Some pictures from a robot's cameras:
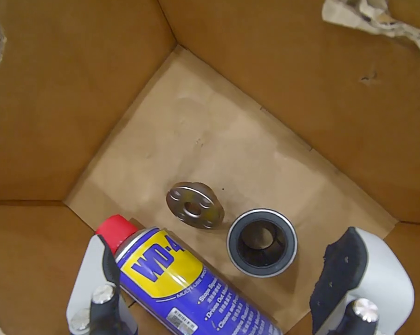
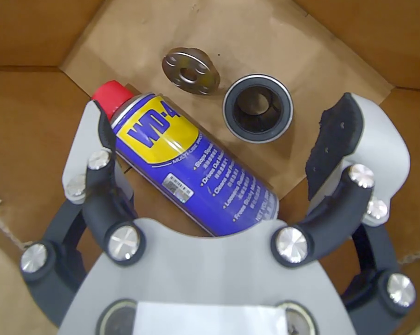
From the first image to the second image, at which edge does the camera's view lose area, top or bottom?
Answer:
top
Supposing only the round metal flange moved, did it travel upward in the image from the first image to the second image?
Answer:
yes
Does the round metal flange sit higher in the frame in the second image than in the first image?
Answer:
yes
